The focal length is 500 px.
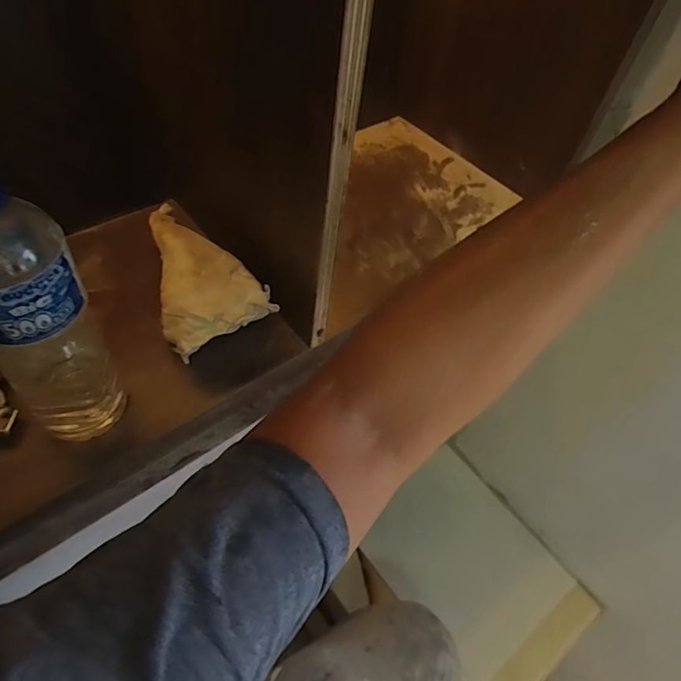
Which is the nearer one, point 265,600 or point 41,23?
point 265,600

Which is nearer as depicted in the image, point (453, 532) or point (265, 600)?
point (265, 600)

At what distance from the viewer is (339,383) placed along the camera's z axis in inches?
10.64

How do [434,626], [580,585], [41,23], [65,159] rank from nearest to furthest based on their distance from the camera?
[41,23]
[65,159]
[434,626]
[580,585]

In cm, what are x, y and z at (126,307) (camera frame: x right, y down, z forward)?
(-19.8, -3.1, 45.9)

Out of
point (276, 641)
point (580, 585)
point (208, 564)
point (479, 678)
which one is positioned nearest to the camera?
point (208, 564)

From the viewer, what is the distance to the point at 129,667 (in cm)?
17.6

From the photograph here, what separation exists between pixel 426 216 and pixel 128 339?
34.2 centimetres

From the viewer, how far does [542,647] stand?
82.1 cm

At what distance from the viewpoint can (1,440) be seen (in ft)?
1.13

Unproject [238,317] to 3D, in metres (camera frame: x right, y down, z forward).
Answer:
(-0.077, -0.018, 0.375)

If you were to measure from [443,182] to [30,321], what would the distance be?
0.49m

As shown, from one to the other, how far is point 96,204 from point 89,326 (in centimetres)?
13.0

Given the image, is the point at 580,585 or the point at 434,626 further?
the point at 580,585

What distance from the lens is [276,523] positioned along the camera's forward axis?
22.4cm

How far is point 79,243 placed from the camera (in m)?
0.46

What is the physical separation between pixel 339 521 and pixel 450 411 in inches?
3.41

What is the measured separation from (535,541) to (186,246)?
836 mm

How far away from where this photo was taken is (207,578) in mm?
200

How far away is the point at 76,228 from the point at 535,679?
0.91 m

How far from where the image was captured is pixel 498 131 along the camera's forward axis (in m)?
0.57

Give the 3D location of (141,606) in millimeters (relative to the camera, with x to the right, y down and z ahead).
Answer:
(-76, 101, 192)

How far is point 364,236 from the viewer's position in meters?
0.52
